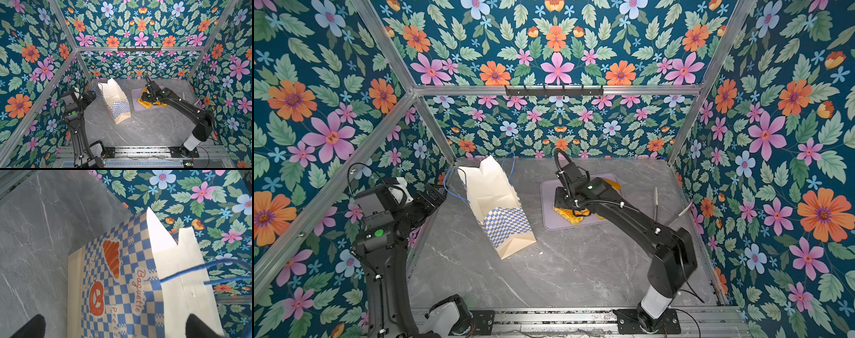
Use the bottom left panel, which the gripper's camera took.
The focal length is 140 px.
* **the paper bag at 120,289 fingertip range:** 0.111m
